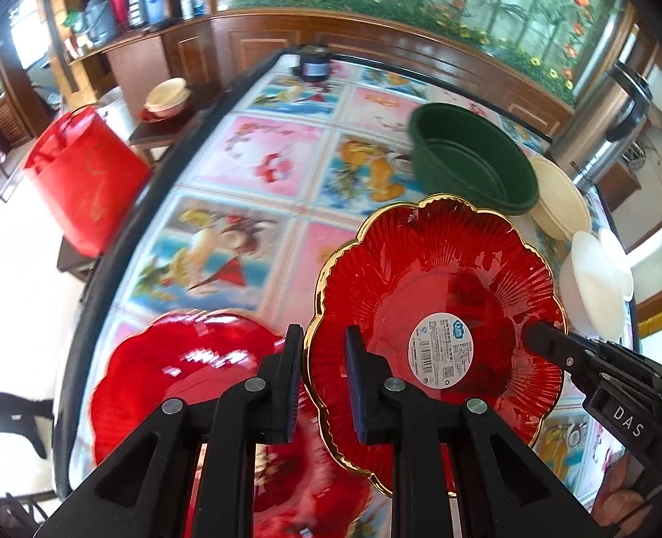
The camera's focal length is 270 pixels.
Find out if the point at (308, 160) is farther than 600 mm from the camera
no

Find out if the point at (368, 151) is farther than 200 mm from the camera
yes

Find out if the point at (273, 268) is farther than 100 mm from the camera
yes

Find out if the point at (466, 270) is farther than 67 mm from the camera
yes

Find out if the point at (307, 339) is farther than 200 mm from the camera
no

